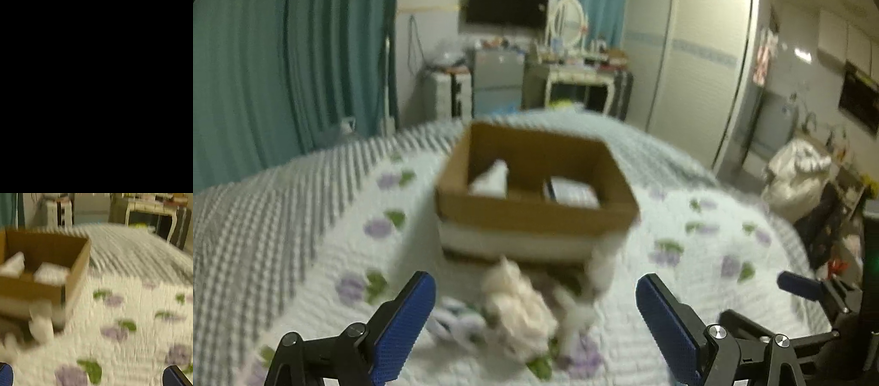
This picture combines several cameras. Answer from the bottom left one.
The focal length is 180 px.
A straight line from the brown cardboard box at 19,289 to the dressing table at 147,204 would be 206.4cm long.
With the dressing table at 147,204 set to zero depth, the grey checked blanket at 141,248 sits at -133.0cm.
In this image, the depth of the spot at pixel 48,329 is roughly 26.5cm.
